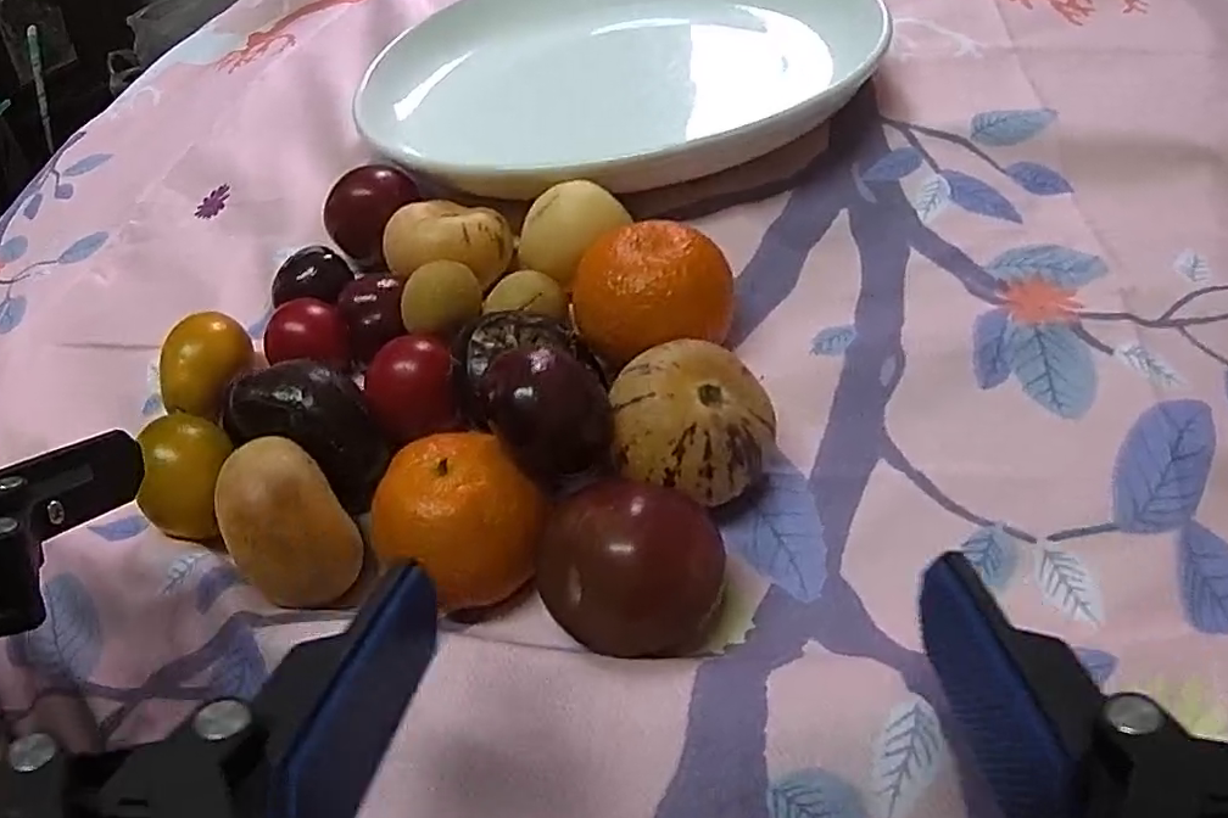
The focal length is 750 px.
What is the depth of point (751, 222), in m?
0.267
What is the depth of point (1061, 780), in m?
0.065
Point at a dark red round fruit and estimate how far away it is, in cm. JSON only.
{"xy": [632, 559], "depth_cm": 14.7}
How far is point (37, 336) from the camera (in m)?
0.291
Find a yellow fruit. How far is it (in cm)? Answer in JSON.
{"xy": [187, 448], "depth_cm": 18.8}
